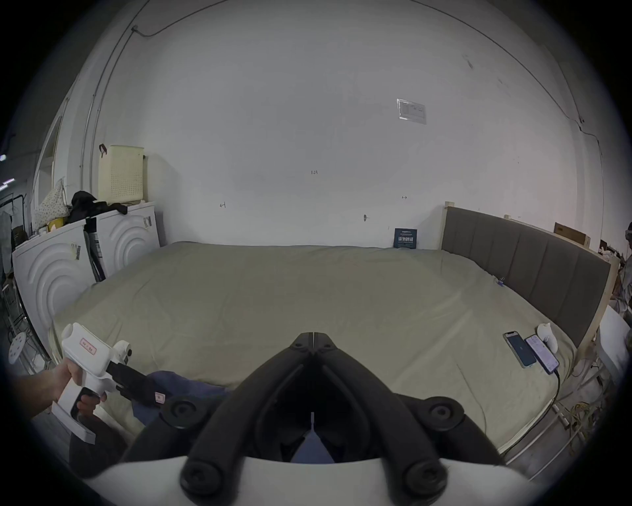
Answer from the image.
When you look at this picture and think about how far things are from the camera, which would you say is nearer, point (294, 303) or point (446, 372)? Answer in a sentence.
Between point (446, 372) and point (294, 303), the nearer to the camera turns out to be point (446, 372).
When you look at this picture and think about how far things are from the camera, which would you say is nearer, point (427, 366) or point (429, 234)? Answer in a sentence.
Between point (429, 234) and point (427, 366), the nearer to the camera turns out to be point (427, 366).
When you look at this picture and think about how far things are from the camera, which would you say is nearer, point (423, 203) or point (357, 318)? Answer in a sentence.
Between point (357, 318) and point (423, 203), the nearer to the camera turns out to be point (357, 318).
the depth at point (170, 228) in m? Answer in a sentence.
In this image, the depth of point (170, 228) is roughly 1.235 meters.
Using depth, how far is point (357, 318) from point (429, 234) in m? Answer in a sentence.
Taking depth into account, point (357, 318) and point (429, 234) are 1.042 meters apart.
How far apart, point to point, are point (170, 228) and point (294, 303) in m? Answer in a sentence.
The segment joining point (170, 228) and point (294, 303) has a length of 1.379 meters.
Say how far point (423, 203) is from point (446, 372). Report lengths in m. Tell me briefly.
Straight-line distance, point (423, 203) to point (446, 372): 1.131 meters.
